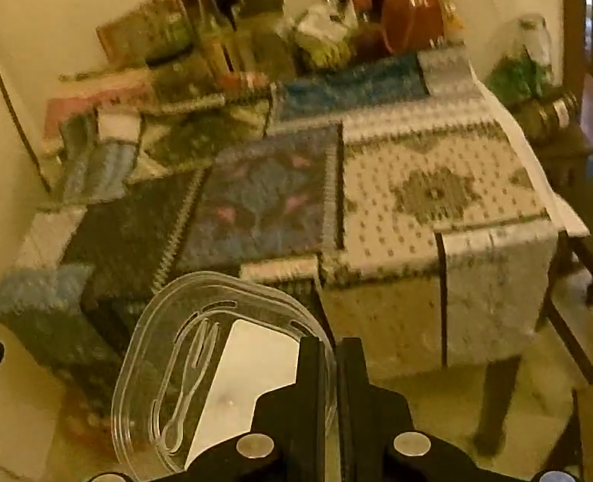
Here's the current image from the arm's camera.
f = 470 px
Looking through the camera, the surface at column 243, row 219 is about 56.0 cm away.
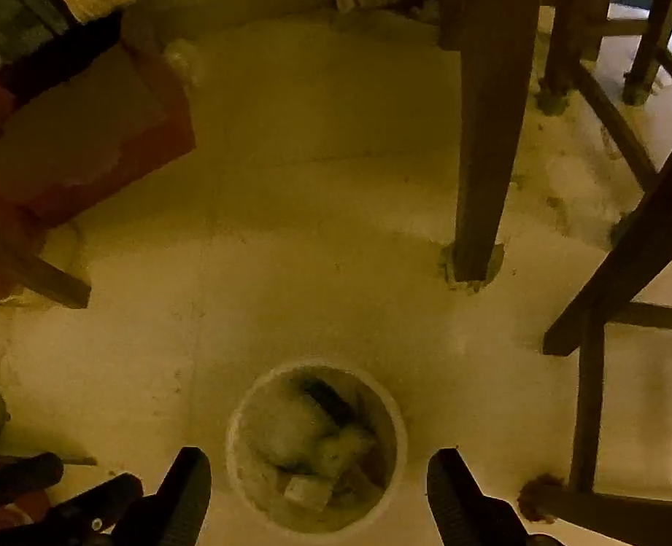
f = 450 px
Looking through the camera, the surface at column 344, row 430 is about 44.8 cm away.
